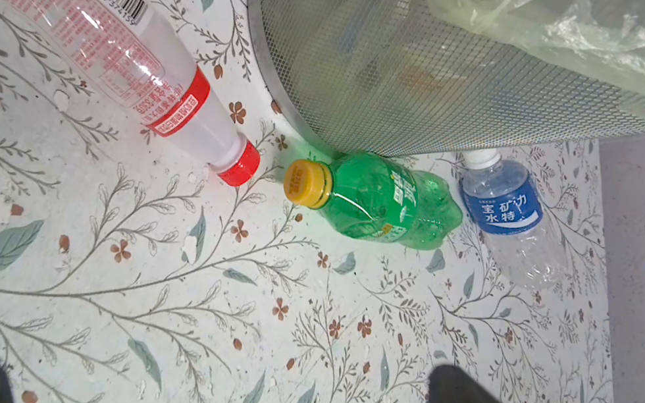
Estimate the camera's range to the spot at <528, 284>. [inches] The spot at <528, 284> sits about 23.1 in away.
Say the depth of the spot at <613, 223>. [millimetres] Roughly 862 mm from the viewpoint.
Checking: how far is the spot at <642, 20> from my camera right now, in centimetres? Close to 18.1 cm.
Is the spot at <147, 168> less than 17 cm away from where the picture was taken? No.
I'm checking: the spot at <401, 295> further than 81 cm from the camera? No.
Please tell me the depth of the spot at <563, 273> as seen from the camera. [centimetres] Around 65.7 cm.
